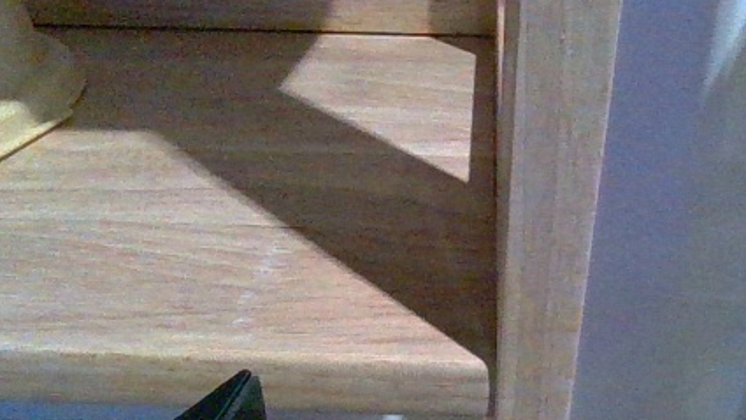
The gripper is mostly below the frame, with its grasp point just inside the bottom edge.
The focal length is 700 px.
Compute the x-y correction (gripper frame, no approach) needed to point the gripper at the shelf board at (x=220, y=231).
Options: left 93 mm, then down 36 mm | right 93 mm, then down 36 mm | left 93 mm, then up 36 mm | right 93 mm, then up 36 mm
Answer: left 93 mm, then down 36 mm
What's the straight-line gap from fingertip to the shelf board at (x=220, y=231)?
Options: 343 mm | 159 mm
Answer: 159 mm
